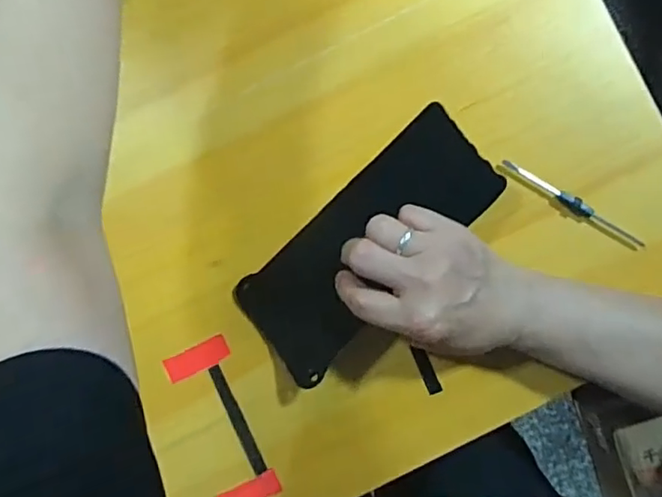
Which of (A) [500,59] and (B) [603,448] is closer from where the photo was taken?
(A) [500,59]

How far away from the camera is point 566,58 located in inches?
16.00

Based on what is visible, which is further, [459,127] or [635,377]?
[459,127]

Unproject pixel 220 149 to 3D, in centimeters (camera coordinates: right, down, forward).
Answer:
(-7.8, -7.0, 41.1)

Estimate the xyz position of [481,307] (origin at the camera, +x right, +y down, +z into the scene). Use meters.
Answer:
(0.094, 0.037, 0.352)

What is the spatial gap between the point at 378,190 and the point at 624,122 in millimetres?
187

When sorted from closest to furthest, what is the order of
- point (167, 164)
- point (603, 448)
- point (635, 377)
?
point (635, 377) → point (167, 164) → point (603, 448)

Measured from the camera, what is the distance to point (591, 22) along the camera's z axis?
1.316ft

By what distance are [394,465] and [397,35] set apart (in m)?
0.309

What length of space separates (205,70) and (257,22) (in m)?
0.052

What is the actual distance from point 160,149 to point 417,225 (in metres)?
0.186

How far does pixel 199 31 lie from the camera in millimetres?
412

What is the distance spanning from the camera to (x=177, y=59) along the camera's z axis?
16.06 inches

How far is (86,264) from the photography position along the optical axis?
28.3cm

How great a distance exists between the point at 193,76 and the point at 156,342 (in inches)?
7.48

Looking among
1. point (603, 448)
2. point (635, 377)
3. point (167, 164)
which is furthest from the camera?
point (603, 448)

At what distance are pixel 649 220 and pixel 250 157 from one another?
29.0cm

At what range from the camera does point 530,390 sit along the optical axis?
15.95 inches

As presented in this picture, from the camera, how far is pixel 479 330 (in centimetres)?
35.5

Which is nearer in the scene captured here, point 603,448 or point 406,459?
point 406,459

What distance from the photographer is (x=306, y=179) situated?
40.9 centimetres

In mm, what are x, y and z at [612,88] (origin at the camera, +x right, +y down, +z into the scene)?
(204, -116, 405)

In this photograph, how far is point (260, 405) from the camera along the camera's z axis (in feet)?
1.383
